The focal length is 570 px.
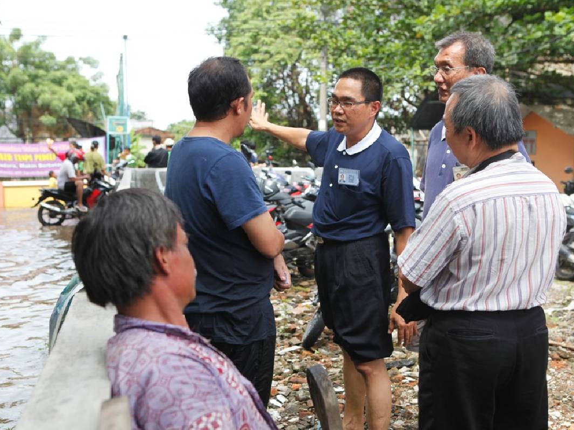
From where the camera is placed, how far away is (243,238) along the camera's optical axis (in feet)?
7.10

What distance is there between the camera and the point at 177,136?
1944 inches

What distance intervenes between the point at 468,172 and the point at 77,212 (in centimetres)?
1313

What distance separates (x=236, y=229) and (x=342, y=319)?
42.8 inches

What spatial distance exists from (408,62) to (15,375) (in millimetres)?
9849

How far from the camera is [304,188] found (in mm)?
9309

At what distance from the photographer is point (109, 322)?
2083 millimetres

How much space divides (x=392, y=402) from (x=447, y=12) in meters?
9.08

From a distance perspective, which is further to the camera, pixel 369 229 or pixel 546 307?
pixel 546 307

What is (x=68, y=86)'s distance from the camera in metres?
37.0

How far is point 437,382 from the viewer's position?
2061 millimetres

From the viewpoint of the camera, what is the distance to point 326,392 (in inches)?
60.6

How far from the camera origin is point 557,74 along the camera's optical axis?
13.6m

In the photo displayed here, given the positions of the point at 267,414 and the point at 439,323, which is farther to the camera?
the point at 439,323

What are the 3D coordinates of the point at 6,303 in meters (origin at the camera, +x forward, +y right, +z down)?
(6.37, -3.11, 0.98)

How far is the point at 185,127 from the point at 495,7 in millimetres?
45244

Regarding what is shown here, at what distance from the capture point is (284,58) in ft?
77.9

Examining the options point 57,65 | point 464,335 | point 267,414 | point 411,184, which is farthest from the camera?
point 57,65

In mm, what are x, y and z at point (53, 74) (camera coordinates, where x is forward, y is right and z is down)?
(36657, -14913, -8955)

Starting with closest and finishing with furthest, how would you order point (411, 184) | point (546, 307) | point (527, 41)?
point (411, 184), point (546, 307), point (527, 41)

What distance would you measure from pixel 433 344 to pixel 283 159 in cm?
2507

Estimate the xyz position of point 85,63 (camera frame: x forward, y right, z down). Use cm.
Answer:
(4099, -1442, -1083)

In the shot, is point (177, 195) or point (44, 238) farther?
point (44, 238)
